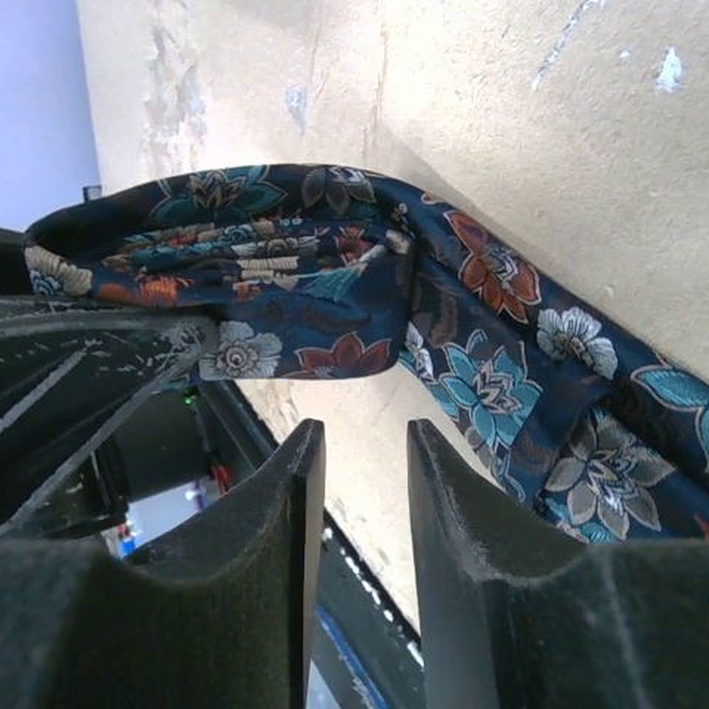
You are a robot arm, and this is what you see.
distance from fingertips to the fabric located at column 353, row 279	4.5 cm
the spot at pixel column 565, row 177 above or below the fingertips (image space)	above
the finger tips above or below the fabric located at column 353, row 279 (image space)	below
